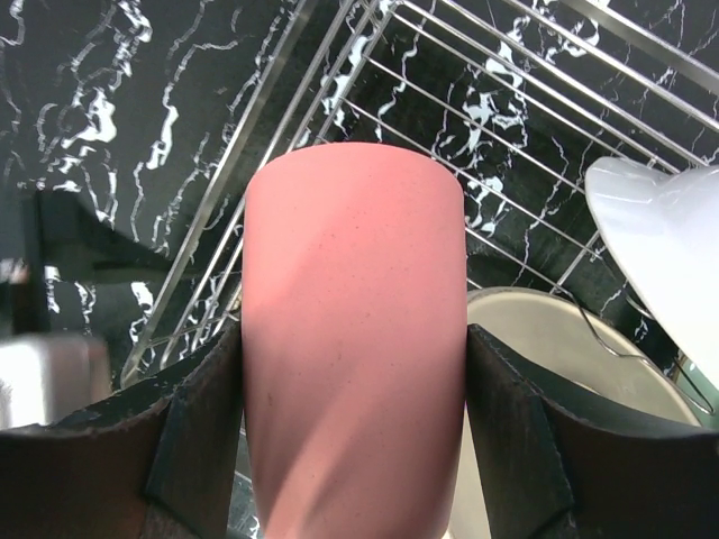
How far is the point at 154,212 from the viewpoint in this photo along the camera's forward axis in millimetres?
354

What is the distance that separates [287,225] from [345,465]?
59 millimetres

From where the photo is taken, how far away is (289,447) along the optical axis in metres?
0.104

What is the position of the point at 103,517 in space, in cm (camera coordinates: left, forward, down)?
(3.7, 6.2, 3.4)

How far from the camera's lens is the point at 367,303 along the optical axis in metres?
0.104

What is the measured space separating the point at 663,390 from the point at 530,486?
231mm

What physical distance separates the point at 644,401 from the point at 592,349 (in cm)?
4.1

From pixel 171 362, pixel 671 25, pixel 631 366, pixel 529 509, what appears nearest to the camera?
pixel 529 509

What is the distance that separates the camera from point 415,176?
0.113m

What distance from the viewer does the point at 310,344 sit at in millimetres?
103

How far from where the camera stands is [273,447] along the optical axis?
0.351 ft

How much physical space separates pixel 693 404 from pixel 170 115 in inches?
16.75

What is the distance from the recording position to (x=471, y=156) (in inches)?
12.39

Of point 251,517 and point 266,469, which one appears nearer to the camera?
point 266,469

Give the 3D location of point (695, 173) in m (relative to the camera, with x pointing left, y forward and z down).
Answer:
(-0.153, 0.200, -0.047)

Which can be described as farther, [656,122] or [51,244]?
[656,122]

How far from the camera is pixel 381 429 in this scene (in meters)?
0.103
